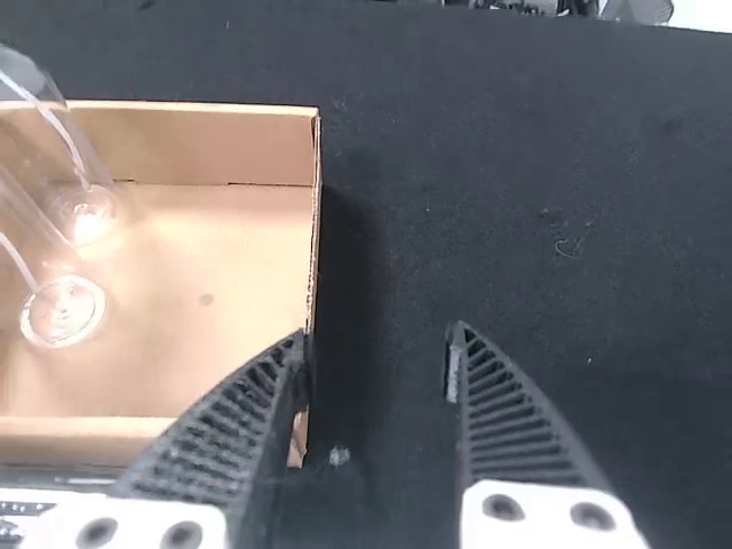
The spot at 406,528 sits 19.1cm from the camera.
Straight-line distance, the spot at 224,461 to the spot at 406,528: 12.6cm.
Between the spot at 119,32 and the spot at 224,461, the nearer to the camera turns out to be the spot at 224,461.
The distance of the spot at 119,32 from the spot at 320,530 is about 31.4cm.
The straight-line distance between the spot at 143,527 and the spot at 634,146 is 29.1cm.
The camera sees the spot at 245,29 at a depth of 33.1cm.
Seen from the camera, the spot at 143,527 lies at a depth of 7.3cm.
